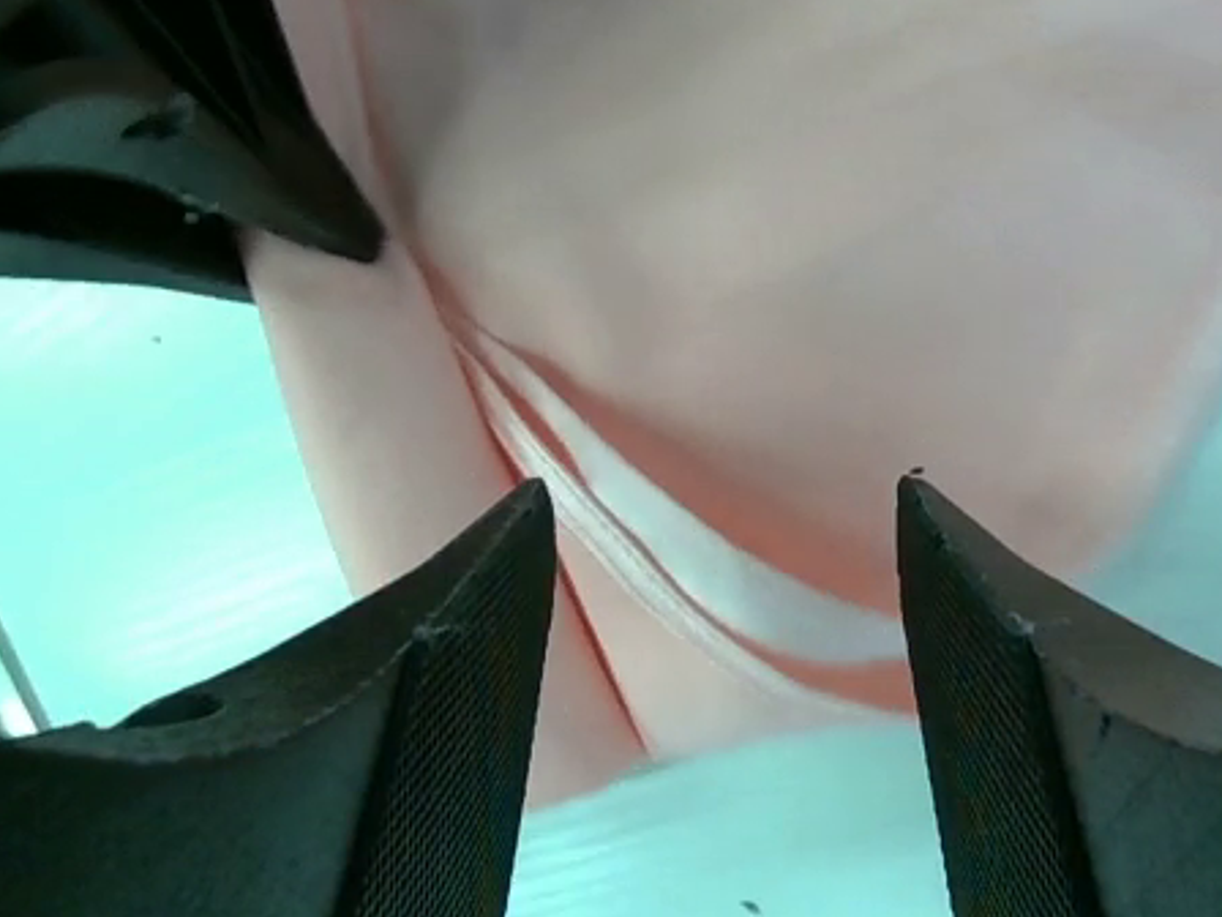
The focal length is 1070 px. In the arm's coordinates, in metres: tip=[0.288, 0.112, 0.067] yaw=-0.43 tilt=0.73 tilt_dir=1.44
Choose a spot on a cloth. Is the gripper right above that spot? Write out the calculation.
Cloth: at (838, 94)
Going straight down, the gripper lands at: (800, 413)
Error right in the image ≈ 0.007 m
Error up in the image ≈ 0.059 m
Image right, in the arm's axes = (cos(yaw), sin(yaw)) = (cos(-0.43), sin(-0.43)) = (0.909, -0.417)
Image up, in the arm's axes = (-sin(yaw), cos(yaw)) = (0.417, 0.909)
Move = error right × image right + error up × image up = 0.007 × (0.909, -0.417) + 0.059 × (0.417, 0.909) = (0.031, 0.051) m
Target = tip + move = (0.288, 0.112) + (0.031, 0.051) = (0.319, 0.163) m
Distance to move = √(0.031² + 0.051²) = 0.060 m
Lined up (within 0.02 m)? 0.060 ≥ 0.02, so no
